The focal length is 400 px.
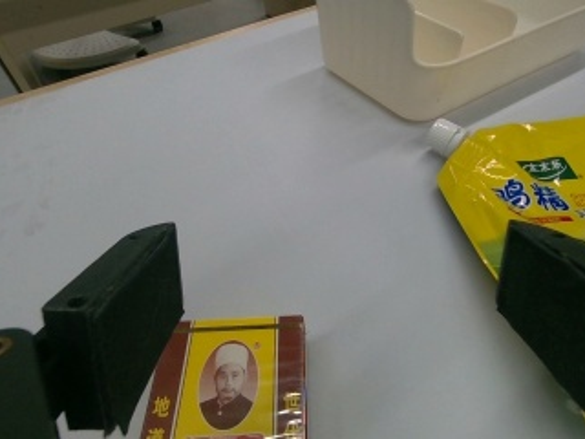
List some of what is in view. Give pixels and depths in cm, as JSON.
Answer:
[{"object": "small red-and-yellow box", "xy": [229, 379], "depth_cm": 14.9}]

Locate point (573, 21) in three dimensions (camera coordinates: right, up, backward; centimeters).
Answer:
(21.2, 15.0, -29.4)

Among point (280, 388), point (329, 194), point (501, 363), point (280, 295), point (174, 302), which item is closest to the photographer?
point (174, 302)

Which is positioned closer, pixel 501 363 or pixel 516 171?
pixel 501 363

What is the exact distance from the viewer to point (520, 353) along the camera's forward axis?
170 millimetres

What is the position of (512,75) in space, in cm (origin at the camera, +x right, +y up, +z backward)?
(17.1, 11.2, -30.4)

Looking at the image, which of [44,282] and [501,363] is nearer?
[501,363]

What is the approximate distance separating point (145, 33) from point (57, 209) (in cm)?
199.5

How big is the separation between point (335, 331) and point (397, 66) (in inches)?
7.13

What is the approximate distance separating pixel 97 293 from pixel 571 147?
0.952ft

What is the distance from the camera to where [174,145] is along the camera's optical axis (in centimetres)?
29.5

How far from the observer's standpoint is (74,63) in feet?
5.195

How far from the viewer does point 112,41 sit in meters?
1.640

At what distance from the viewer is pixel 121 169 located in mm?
280

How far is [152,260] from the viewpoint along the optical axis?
0.082 meters

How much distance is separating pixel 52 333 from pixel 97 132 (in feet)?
0.943

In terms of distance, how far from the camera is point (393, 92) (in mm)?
282

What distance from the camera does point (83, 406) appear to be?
0.067 m
